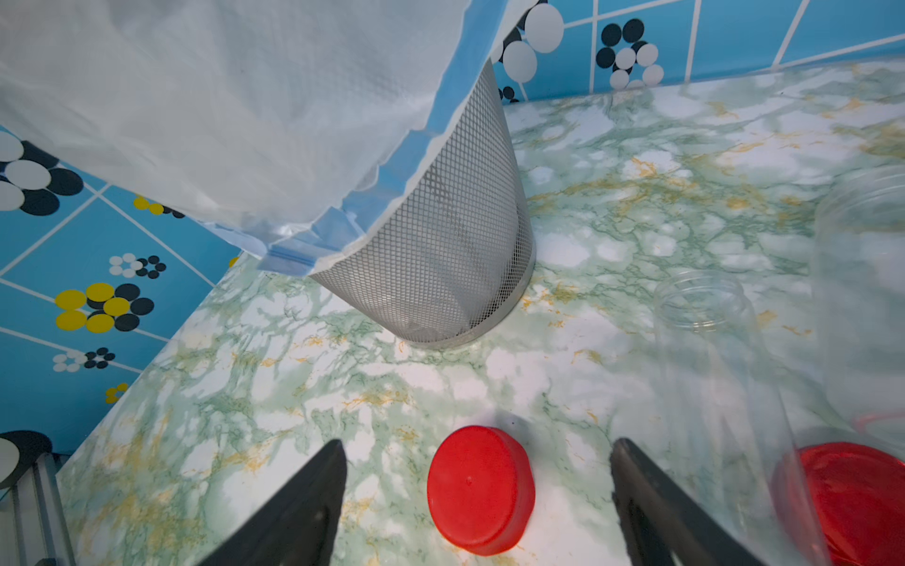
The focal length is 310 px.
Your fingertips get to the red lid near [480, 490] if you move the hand 0 inches right, 5 inches down and 2 inches forward.
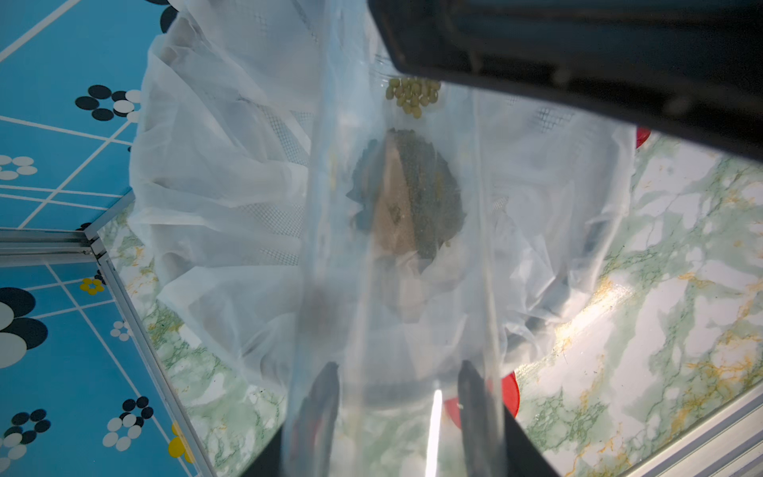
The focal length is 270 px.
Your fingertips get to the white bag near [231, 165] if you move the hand 4 inches left, 2 inches up and 4 inches forward.
